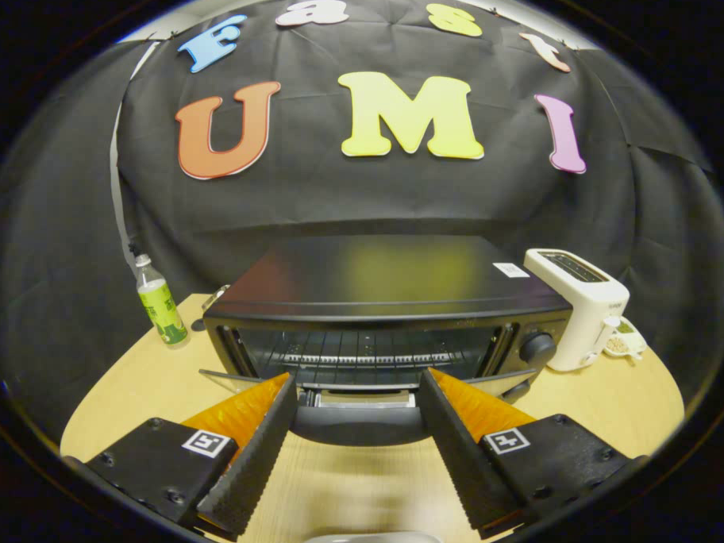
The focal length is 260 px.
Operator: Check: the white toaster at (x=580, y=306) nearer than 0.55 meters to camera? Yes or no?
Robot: yes
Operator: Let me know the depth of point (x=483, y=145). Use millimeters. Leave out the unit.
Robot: 548
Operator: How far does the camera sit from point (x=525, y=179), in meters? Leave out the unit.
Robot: 0.556
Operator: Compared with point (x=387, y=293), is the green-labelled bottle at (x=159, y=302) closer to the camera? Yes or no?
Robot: no
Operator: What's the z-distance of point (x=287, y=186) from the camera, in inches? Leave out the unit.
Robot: 22.9
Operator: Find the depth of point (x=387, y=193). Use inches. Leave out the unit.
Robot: 23.2
